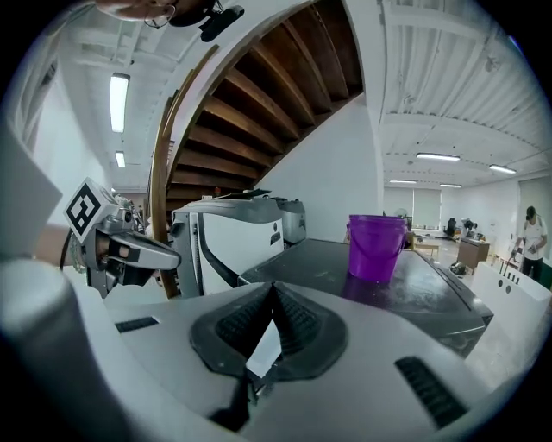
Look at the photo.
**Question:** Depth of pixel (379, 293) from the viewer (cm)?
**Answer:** 23.4 cm

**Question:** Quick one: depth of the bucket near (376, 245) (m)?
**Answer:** 0.273 m

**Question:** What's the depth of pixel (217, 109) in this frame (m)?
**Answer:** 0.820 m

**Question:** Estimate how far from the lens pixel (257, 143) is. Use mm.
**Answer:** 1438 mm

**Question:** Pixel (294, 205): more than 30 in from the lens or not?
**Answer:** yes

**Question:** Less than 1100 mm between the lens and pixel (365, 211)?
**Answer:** no

